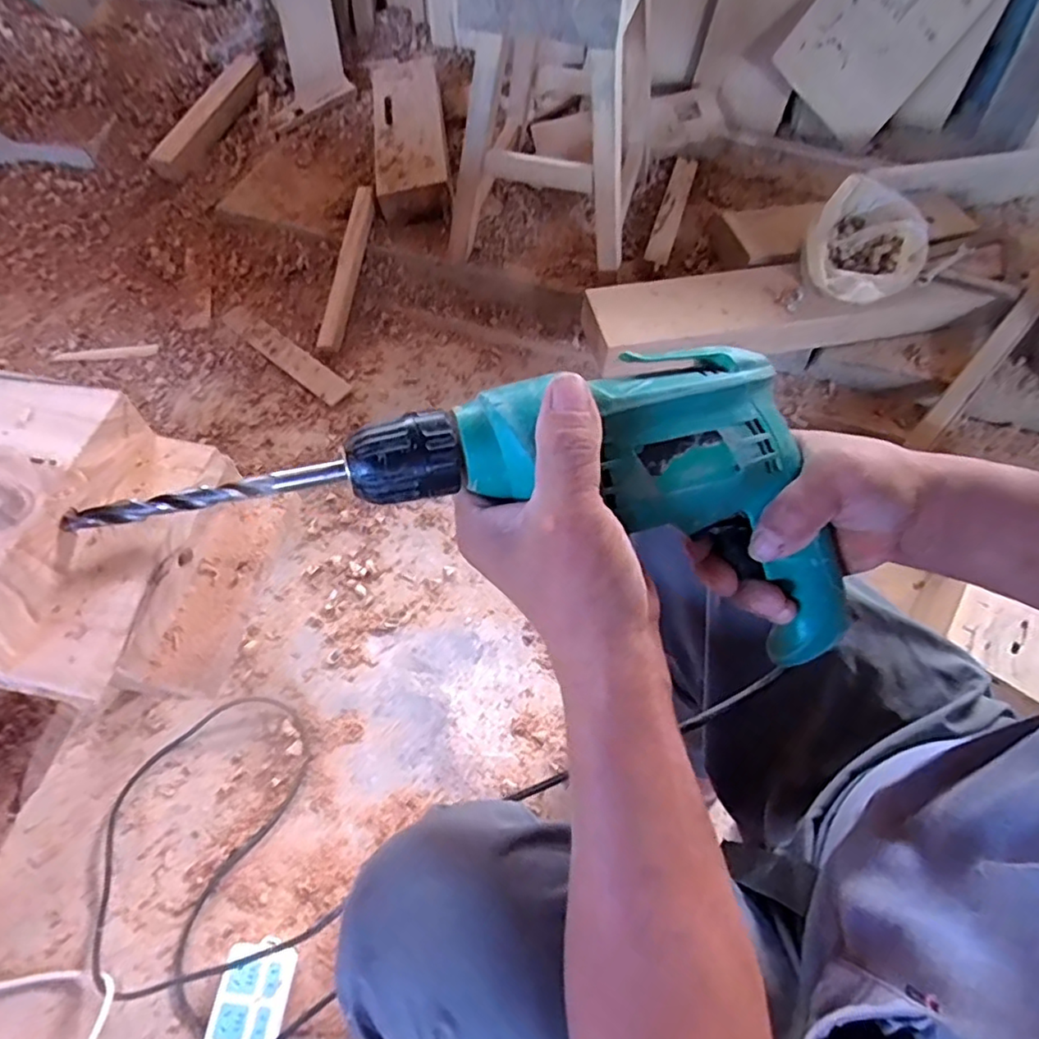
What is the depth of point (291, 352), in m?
1.236
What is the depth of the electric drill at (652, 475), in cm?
31.2
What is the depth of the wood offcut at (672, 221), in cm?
133.7
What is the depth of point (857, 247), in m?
1.036
